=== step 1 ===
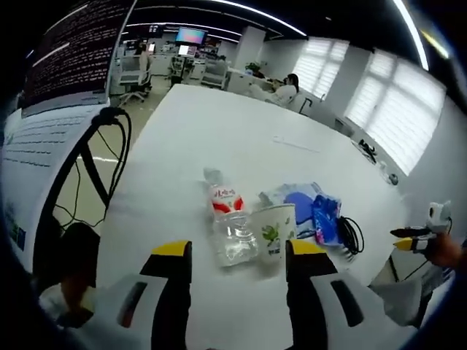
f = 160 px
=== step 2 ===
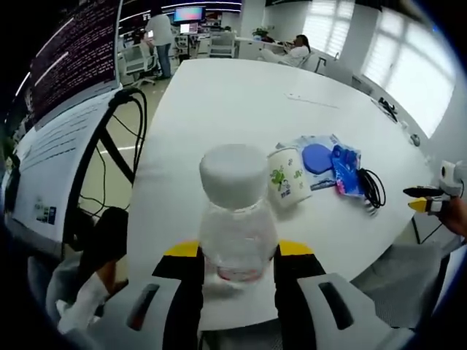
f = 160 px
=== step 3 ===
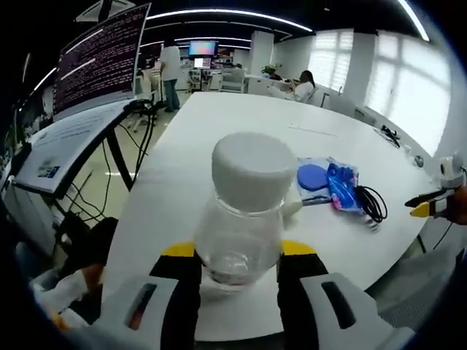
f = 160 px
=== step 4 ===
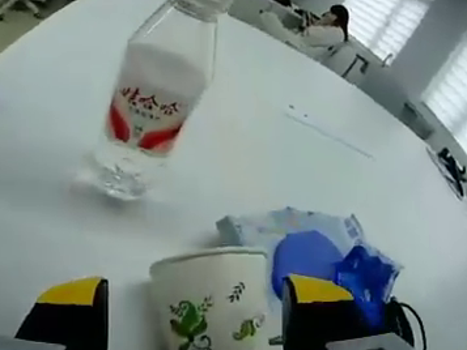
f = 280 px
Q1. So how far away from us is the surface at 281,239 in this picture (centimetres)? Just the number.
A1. 25.8

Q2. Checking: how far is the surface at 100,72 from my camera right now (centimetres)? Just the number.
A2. 30.6

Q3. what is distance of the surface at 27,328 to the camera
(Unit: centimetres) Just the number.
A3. 5.8

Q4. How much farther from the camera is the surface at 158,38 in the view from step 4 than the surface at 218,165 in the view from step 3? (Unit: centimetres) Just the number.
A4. 6.4

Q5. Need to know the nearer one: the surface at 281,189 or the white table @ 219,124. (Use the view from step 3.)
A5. surface at 281,189

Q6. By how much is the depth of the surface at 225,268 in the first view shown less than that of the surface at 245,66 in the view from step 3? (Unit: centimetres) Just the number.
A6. 499.4

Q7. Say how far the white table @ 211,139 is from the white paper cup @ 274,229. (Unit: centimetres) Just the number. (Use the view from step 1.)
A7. 32.6

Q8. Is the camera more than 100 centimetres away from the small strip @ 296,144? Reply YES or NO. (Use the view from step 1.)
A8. NO

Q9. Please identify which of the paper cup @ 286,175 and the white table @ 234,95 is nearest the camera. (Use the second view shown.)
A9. paper cup

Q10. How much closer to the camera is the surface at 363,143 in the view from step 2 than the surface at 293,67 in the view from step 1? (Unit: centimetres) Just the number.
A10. 334.8

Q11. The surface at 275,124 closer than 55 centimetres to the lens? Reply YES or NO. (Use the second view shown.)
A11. YES

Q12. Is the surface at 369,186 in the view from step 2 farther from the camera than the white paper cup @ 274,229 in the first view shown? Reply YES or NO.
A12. YES

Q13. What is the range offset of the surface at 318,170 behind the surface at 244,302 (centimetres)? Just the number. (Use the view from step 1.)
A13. 35.6

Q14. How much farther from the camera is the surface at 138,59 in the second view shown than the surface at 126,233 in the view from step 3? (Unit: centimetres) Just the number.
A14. 143.5

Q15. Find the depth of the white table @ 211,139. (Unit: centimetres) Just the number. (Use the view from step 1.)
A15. 44.1

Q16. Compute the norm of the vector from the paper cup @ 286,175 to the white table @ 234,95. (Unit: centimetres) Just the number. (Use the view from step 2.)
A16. 37.0

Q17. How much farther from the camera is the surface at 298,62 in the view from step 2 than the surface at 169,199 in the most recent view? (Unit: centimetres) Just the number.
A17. 143.6

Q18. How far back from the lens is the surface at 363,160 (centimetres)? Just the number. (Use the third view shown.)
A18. 46.6

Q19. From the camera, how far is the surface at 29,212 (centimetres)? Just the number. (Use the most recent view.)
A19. 16.0

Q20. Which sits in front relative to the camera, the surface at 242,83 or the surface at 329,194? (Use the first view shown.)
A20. surface at 329,194

